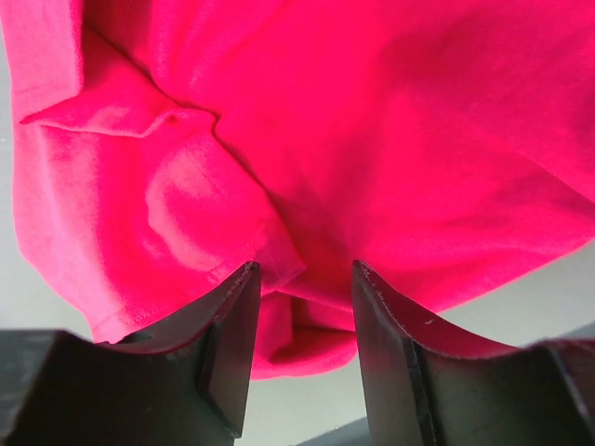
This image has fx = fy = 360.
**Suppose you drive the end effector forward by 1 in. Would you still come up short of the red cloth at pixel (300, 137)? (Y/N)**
Y

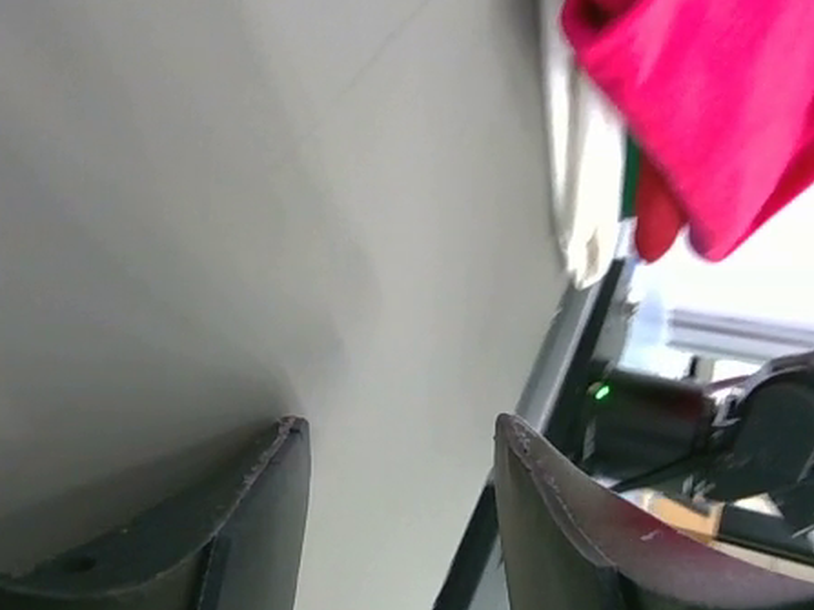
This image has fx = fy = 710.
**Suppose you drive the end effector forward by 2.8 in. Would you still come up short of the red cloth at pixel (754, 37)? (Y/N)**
Y

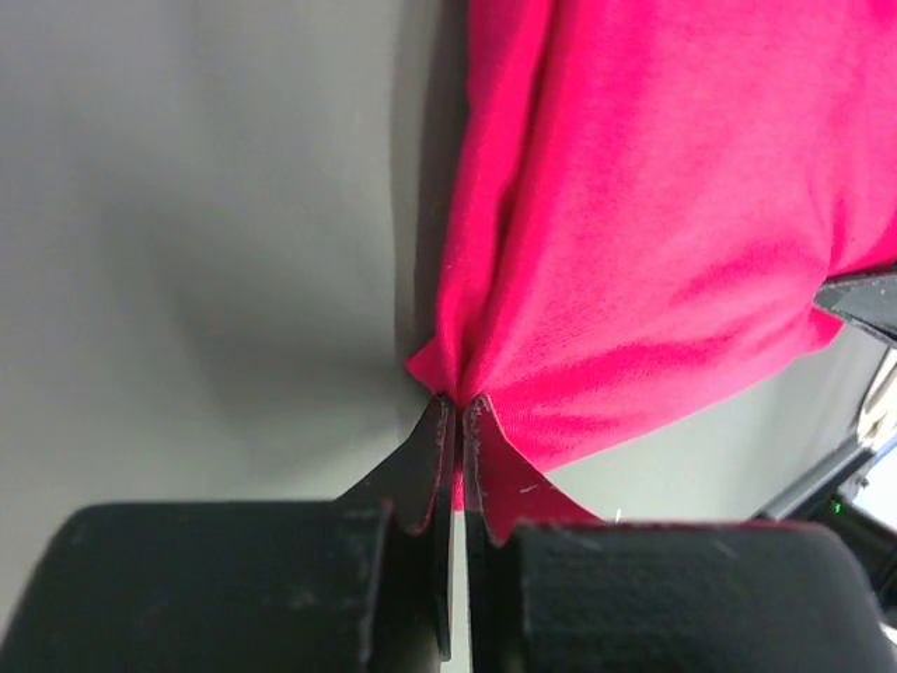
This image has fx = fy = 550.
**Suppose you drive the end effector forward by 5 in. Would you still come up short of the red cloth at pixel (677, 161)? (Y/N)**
N

